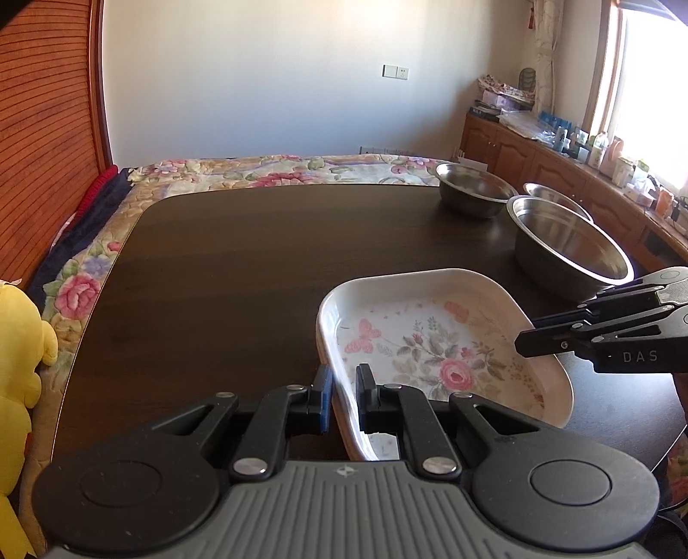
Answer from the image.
Can you tell how far the point at 281,61 is from the camera? I need it in m. Round it. Number only. 1.5
The point at 458,258 is how far from the camera? I need it in m. Round it. Number only. 0.3
The point at 281,61 and the point at 596,179: distance? I need it in m. Round it. Number only. 1.8
How far away from the viewer does the point at 596,179 sit? I need it in m. Round it. Number only. 1.0
I need to know if the point at 145,73 is closer than 0.6 m to the camera. True or false? False
